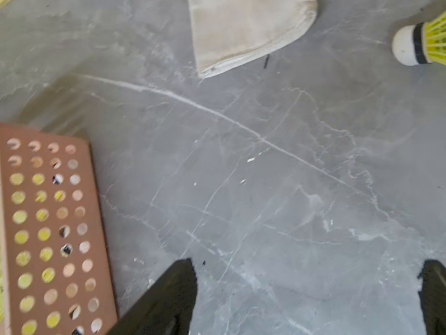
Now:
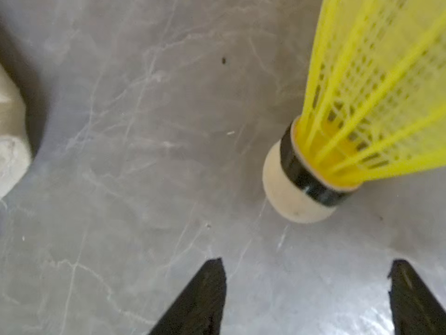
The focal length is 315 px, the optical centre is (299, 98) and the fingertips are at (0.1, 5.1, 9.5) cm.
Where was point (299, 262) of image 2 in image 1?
[431, 113]
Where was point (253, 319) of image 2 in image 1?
[395, 139]
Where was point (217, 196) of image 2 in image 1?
[396, 71]
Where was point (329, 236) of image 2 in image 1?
out of view
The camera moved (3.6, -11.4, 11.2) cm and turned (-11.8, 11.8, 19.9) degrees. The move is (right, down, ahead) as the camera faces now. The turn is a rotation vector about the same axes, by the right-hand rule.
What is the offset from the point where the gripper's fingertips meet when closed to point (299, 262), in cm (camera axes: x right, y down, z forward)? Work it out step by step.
In image 1: (431, 113)
Lens distortion: small
Without the rotation = (431, 113) rotated by (11.8, -11.8, -19.9) degrees = (349, 16)
Shift in y = 16 - 262 = -246 px
Pixels from centre = 16 - 98 = -82 px
Depth = (focal length * move down - pixels from centre * move ahead) / shift = (315 * (-11.4) - (-82) * 11.2) / (-246) = (-3591 - (-918.4)) / (-246) = -2672.6 / (-246) = 10.9 cm
Right of the camera ~ 0.0 cm
Down from the camera ~ 5.3 cm
From the fingertips = (right, down, depth) - fingertips = (0.0, 5.3, 10.9) - (0.1, 5.1, 9.5) = (-0.1, 0.2, 1.4) cm
If I closed now, would that point be between the fingertips? maybe
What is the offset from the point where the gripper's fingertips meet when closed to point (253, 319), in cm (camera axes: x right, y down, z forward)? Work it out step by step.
In image 1: (395, 139)
Lens distortion: small
Without the rotation = (395, 139) rotated by (11.8, -11.8, -19.9) degrees = (325, 52)
Shift in y = 52 - 319 = -267 px
Pixels from centre = 52 - 98 = -46 px
Depth = (focal length * move down - pixels from centre * move ahead) / shift = (315 * (-11.4) - (-46) * 11.2) / (-267) = (-3591 - (-515.2)) / (-267) = -3075.8 / (-267) = 11.5 cm
Right of the camera ~ -1.7 cm
Down from the camera ~ 7.5 cm
From the fingertips = (right, down, depth) - fingertips = (-1.7, 7.5, 11.5) - (0.1, 5.1, 9.5) = (-1.8, 2.4, 2.0) cm
If I closed now, would that point be between the fingertips? no
